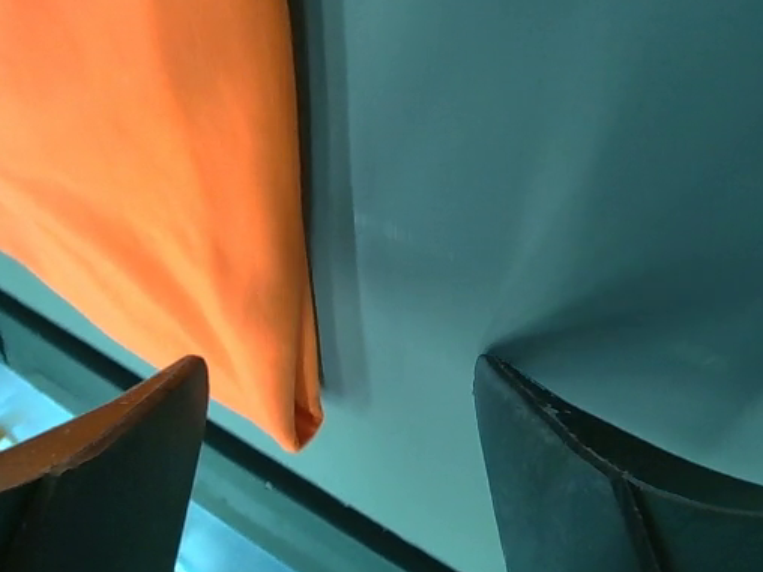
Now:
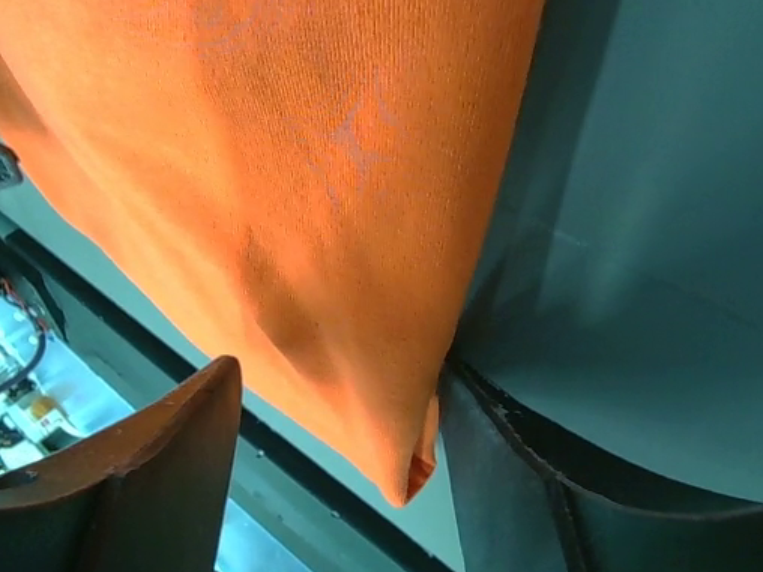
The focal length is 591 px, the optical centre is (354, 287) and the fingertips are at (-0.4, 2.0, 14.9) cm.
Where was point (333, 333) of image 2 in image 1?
[211, 309]
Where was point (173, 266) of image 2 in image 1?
[85, 274]
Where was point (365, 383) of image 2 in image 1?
[240, 346]
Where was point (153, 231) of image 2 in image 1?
[64, 246]
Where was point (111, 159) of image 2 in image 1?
[19, 190]
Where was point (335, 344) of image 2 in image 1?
[214, 318]
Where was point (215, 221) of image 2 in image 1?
[108, 232]
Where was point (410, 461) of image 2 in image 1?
[294, 410]
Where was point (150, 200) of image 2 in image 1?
[56, 220]
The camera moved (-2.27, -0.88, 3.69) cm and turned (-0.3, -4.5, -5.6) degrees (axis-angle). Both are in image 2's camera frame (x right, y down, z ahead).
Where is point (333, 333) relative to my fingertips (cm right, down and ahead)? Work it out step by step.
Match in image 1: (211, 309)
Lens distortion: small
Without the rotation = (211, 309) rotated by (0.3, 4.5, 5.6) degrees = (258, 294)
Disparity in x = 258 − 333 = -75 px
Pixels from centre = 258 − 354 = -96 px
Depth = (focal length × move right − pixels from centre × move ahead) / disparity = (591 × (-2.27) − (-96) × 3.69) / (-75) = (-1341.57 − (-354.24)) / (-75) = -987.33 / (-75) = 13.2 cm
Right of the camera = (x − centre x) × depth / focal length = (333 − 354) × 13.2 / 591 = -0.5 cm
Down from the camera = (y − centre y) × depth / focal length = (333 − 287) × 13.2 / 591 = 1.0 cm
From the fingertips = (right, down, depth) − fingertips = (-0.5, 1.0, 13.2) − (-0.4, 2.0, 14.9) = (-0.1, -1.0, -1.7) cm
Between the fingers? no
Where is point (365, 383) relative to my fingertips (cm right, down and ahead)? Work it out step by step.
Match in image 1: (240, 346)
Lens distortion: small
Without the rotation = (240, 346) rotated by (0.3, 4.5, 5.6) degrees = (283, 333)
Disparity in x = 283 − 365 = -82 px
Pixels from centre = 283 − 354 = -71 px
Depth = (focal length × move right − pixels from centre × move ahead) / disparity = (591 × (-2.27) − (-71) × 3.69) / (-82) = (-1341.57 − (-261.99)) / (-82) = -1079.58 / (-82) = 13.2 cm
Right of the camera = (x − centre x) × depth / focal length = (365 − 354) × 13.2 / 591 = 0.2 cm
Down from the camera = (y − centre y) × depth / focal length = (383 − 287) × 13.2 / 591 = 2.1 cm
From the fingertips = (right, down, depth) − fingertips = (0.2, 2.1, 13.2) − (-0.4, 2.0, 14.9) = (0.6, 0.1, -1.7) cm
Between the fingers? maybe
